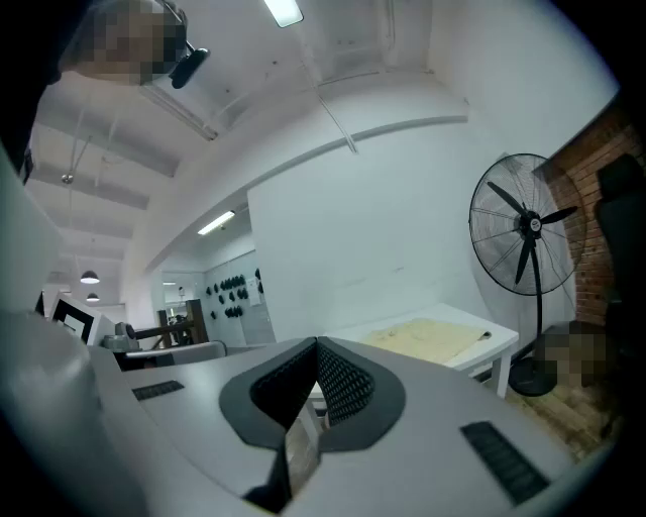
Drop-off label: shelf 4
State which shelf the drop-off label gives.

Shelf 4.

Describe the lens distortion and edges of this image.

Strong fisheye curvature with dark corners.

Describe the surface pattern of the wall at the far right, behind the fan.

It has a reddish-brown brick pattern with visible rows of bricks.

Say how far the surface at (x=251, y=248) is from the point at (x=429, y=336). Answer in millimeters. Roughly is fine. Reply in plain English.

Approximately 3594 millimetres.

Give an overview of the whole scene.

A wide-angle view shows a bright indoor workspace with white walls and a high white ceiling with lights. A large black pedestal fan stands on the right near a white table with a pale yellow sheet on it, and a gray and black gripper fills the foreground. Some areas of the photo are pixelated.

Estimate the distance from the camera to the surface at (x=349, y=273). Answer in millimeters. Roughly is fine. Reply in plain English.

It's 1020 millimetres away.

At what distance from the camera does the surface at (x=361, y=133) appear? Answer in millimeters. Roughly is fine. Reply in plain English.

Its depth is about 1042 millimetres.

